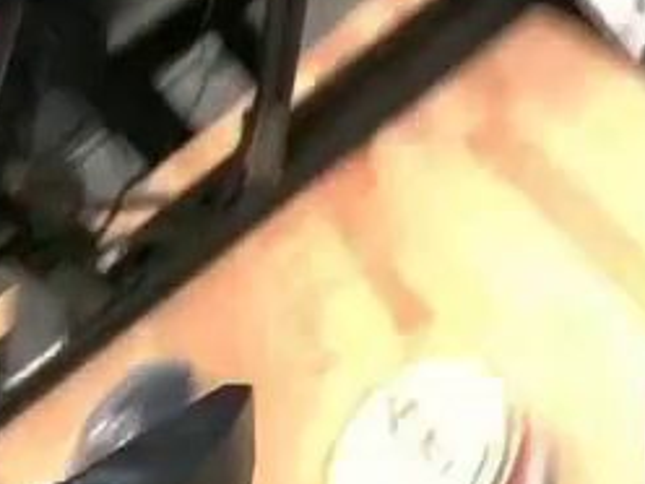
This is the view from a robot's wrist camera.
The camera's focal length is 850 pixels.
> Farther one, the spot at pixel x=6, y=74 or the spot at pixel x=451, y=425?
spot at pixel x=6, y=74
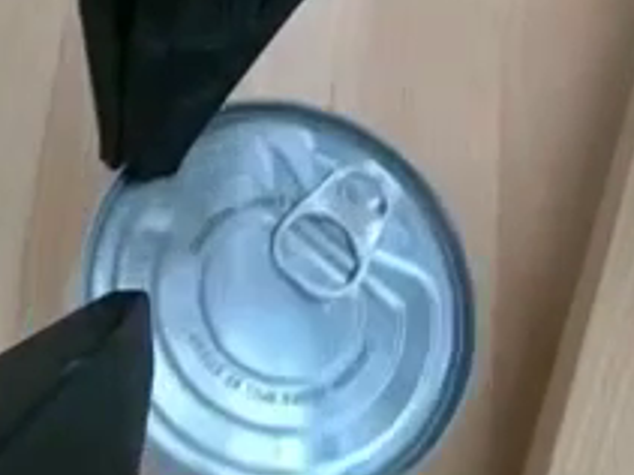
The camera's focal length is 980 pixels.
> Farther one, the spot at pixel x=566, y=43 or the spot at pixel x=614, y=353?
spot at pixel x=566, y=43
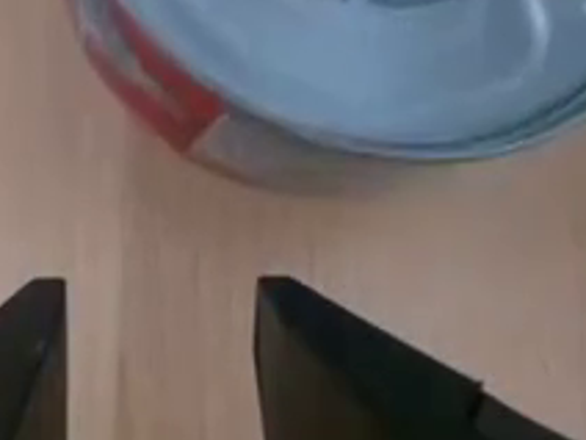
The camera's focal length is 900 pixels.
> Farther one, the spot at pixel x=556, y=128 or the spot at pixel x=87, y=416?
spot at pixel x=87, y=416
